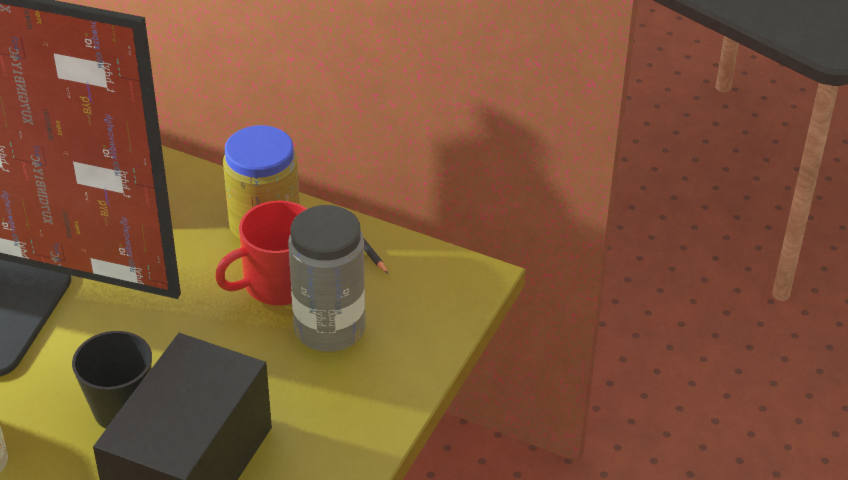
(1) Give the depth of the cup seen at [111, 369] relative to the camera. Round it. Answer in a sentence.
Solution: The camera sees the cup seen at [111, 369] at a depth of 1.6 metres.
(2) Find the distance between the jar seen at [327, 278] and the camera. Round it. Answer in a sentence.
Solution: Along the camera's viewing axis, the jar seen at [327, 278] is 1.6 metres out.
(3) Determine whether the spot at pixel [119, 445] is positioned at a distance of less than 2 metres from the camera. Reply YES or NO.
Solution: YES
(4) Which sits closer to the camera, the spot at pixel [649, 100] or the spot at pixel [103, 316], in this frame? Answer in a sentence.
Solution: The spot at pixel [649, 100] and the spot at pixel [103, 316] differ in depth, and the closer of them is the spot at pixel [103, 316].
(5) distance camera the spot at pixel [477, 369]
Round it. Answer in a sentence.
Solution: The camera sees the spot at pixel [477, 369] at a depth of 2.3 metres.
